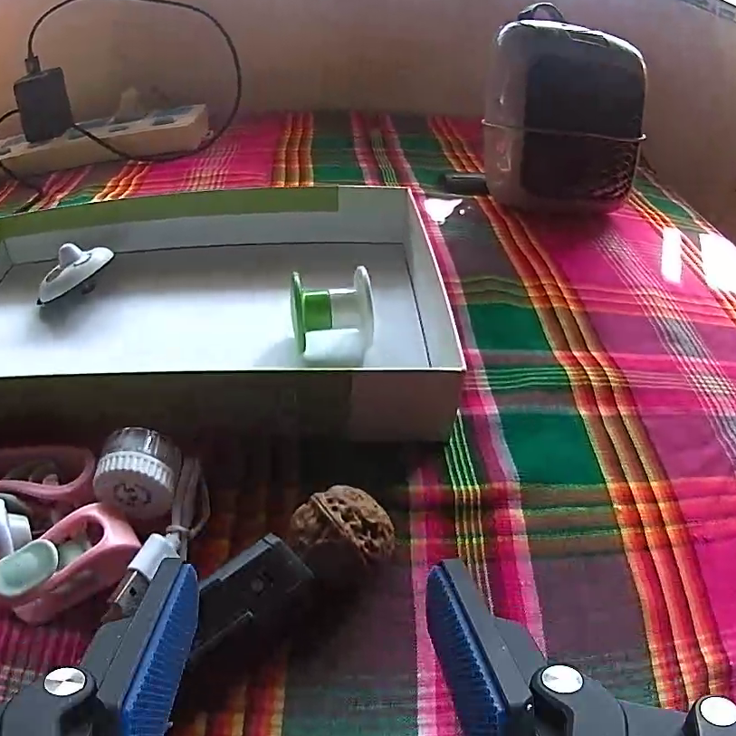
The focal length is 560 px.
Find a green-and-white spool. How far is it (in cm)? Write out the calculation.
Position in the image: (332, 309)
Opposite edges: (292, 313), (373, 305)
Size in the image = √((373 − 292)² + (313 − 305)²) = 81 px
Real size ≈ 3.2 cm
Depth = focal length × real size ÷ size in the image = 560 × 3.2 ÷ 81 = 22.1 cm
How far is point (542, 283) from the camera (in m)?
0.272
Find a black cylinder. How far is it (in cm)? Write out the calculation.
Position in the image: (252, 596)
Opposite edges: (216, 570), (261, 637)
Size in the image = √((261 − 216)² + (637 − 570)²) = 81 px
Real size ≈ 2.1 cm
Depth = focal length × real size ÷ size in the image = 560 × 2.1 ÷ 81 = 14.5 cm
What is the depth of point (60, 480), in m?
0.177
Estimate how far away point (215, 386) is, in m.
0.178
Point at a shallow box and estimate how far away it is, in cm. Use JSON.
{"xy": [166, 405], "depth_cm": 18.5}
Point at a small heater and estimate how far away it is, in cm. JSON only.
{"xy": [568, 120], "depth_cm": 27.8}
